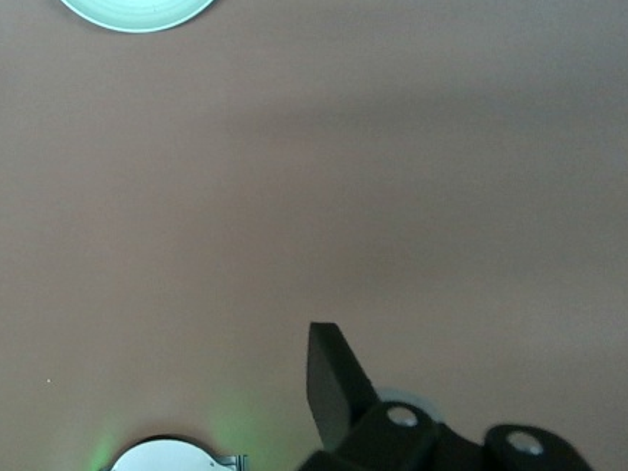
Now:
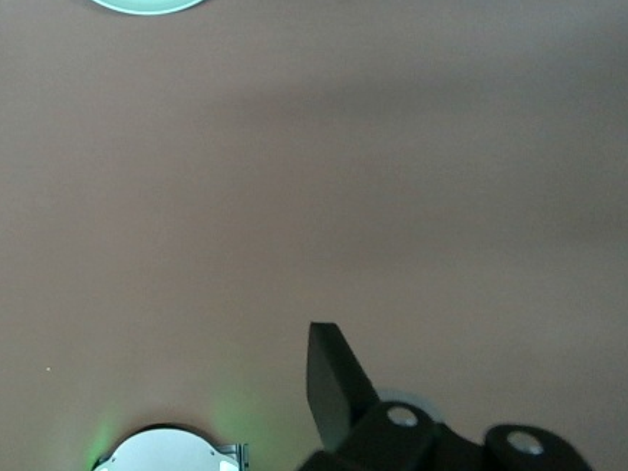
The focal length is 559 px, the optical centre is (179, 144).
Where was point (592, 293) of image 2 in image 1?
[581, 297]
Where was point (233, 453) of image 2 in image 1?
[233, 464]
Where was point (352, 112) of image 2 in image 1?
[338, 123]
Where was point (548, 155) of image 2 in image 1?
[530, 162]
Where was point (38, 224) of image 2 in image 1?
[37, 236]
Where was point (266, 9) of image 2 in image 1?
[252, 25]
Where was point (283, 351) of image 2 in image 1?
[279, 359]
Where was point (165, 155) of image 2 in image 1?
[159, 167]
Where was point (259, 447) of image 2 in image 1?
[259, 458]
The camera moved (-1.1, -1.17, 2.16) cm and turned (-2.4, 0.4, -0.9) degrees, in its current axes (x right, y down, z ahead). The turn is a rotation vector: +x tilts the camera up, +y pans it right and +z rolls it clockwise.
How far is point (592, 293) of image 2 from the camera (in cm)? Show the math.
Same point in image 1: (581, 297)
Lens distortion: small
Corrected for the turn = (581, 297) rotated by (2.4, -0.4, 0.9) degrees = (569, 278)
Shift in x = 569 - 592 = -23 px
Pixels from centre = 569 - 179 = 390 px
Depth = (focal length * move right - pixels from centre * move ahead) / shift = (559 * (-1.1) - 390 * 2.16) / (-23) = (-614.9 - 842.4) / (-23) = -1457.3 / (-23) = 63.4 cm
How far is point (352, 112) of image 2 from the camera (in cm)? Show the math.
Same point in image 1: (338, 123)
Lens distortion: small
Corrected for the turn = (338, 123) rotated by (2.4, -0.4, 0.9) degrees = (335, 102)
Shift in x = 335 - 352 = -17 px
Pixels from centre = 335 - 179 = 156 px
Depth = (focal length * move right - pixels from centre * move ahead) / shift = (559 * (-1.1) - 156 * 2.16) / (-17) = (-614.9 - 336.96) / (-17) = -951.86 / (-17) = 56.0 cm
